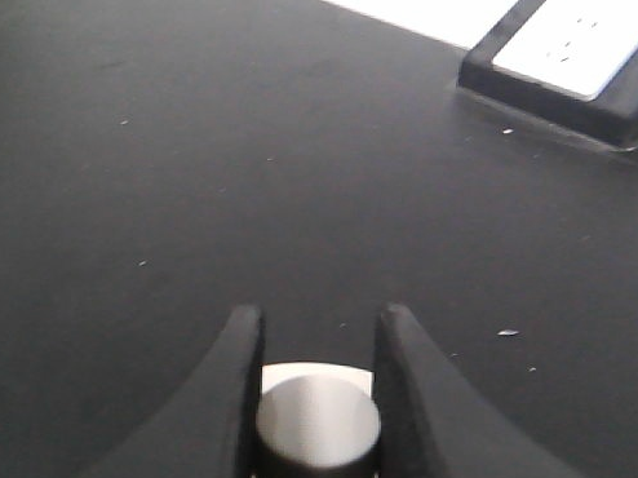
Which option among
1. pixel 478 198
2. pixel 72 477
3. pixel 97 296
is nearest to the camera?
pixel 72 477

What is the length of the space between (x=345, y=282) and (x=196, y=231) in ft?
0.28

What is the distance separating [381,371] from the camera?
106 mm

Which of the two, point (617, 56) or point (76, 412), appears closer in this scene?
point (76, 412)

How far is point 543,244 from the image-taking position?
0.34 metres

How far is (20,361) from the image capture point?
25.8 centimetres

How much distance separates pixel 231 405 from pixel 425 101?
0.45 meters

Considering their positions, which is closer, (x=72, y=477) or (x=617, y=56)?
(x=72, y=477)

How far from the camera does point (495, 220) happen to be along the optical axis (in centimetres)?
36.0

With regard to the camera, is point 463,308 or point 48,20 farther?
point 48,20

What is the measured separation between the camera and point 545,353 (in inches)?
10.83

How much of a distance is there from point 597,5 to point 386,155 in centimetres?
22.1

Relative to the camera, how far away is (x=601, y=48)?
46.1 cm

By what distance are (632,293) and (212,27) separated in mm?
485

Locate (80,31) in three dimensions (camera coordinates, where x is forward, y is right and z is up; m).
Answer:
(0.608, -0.233, 0.203)

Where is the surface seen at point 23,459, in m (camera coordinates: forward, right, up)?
(0.221, -0.100, -0.074)

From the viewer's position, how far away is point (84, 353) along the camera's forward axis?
263 mm

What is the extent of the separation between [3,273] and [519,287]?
0.809 feet

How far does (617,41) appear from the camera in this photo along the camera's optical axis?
0.46 meters

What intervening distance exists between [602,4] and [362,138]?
0.23m

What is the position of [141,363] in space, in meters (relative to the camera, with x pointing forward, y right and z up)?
(0.260, -0.071, -0.050)

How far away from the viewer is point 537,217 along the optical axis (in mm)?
364

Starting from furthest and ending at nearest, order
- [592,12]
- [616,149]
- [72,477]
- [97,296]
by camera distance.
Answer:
[592,12], [616,149], [97,296], [72,477]
